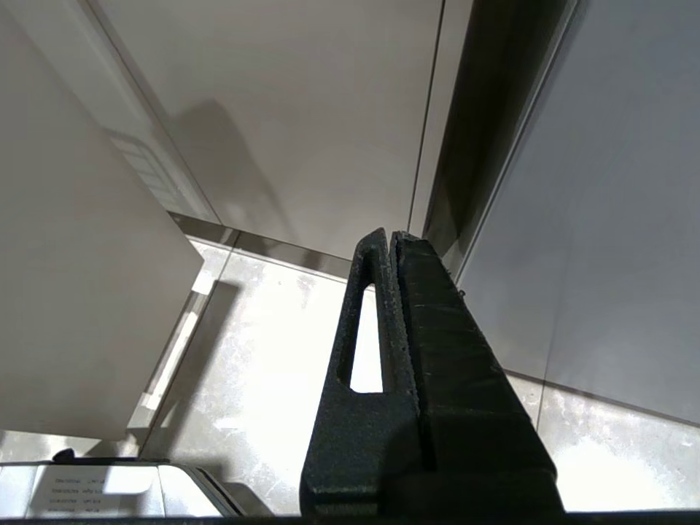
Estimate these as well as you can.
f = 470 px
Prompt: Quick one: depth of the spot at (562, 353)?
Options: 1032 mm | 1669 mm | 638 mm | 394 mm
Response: 638 mm

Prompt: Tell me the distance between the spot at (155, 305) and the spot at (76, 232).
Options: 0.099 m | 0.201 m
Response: 0.201 m

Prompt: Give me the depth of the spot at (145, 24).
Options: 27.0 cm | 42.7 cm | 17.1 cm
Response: 42.7 cm

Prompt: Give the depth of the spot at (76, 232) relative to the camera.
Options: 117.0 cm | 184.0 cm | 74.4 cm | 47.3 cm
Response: 47.3 cm

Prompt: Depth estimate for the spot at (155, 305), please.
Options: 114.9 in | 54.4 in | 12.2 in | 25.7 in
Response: 25.7 in

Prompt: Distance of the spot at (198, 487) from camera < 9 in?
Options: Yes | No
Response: No

